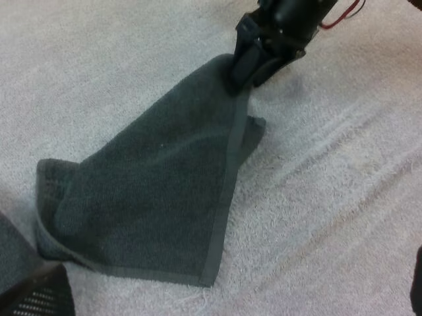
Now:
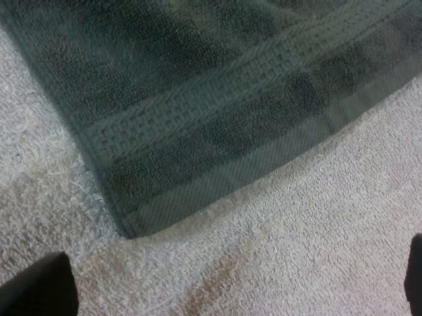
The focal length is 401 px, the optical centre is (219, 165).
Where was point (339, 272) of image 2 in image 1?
out of view
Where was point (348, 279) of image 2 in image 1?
out of view
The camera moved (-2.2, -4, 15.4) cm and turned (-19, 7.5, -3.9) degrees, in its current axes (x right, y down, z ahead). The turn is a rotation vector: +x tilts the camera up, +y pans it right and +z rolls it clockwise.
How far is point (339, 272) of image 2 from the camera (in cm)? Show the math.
In image 1: out of view, so can't triangulate
Depth ~ 25.6 cm
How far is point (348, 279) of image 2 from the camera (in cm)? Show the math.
In image 1: out of view, so can't triangulate
Depth ~ 25.7 cm
